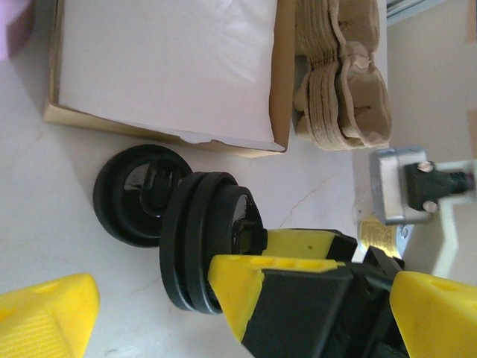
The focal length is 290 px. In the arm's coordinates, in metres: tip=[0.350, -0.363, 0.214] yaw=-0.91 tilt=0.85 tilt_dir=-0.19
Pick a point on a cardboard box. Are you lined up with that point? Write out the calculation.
Cardboard box: at (57, 113)
Going straight down, the gripper lands at: (94, 235)
Error right in the image ≈ -0.034 m
Error up in the image ≈ 0.088 m
Image right, in the arm's axes = (cos(yaw), sin(yaw)) = (cos(-0.91), sin(-0.91)) = (0.614, -0.790)
Image up, in the arm's axes = (-sin(yaw), cos(yaw)) = (0.790, 0.614)
Move = error right * image right + error up * image up = -0.034 * (0.614, -0.790) + 0.088 * (0.790, 0.614) = (0.049, 0.081) m
Goal = tip + move = (0.350, -0.363) + (0.049, 0.081) = (0.399, -0.282) m
Length of the move = sqrt(0.049^2 + 0.081^2) = 0.095 m
Lined up (within 0.02 m)? 0.095 >= 0.02, so no
